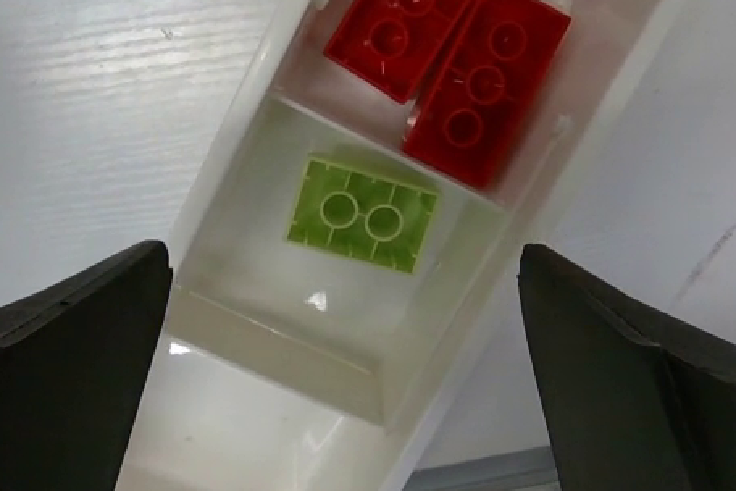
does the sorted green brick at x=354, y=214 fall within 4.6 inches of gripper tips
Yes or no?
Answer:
yes
